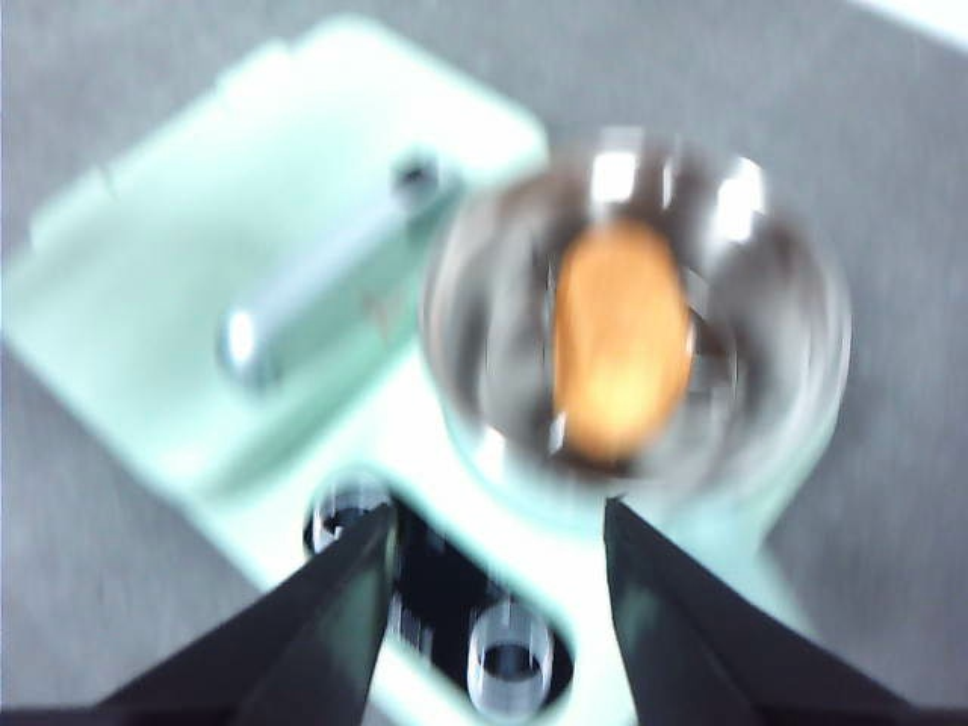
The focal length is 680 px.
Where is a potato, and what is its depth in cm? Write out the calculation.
Pixel: (617, 338)
Edges: (554, 343), (694, 343)
Size in pixels = 694 - 554 = 140 px
Physical size: about 5.3 cm
Distance = focal length * physical size / size in pixels = 680 * 5.3 / 140 = 25.7 cm
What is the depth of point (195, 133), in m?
0.36
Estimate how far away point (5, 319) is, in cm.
31.6
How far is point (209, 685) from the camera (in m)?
0.07
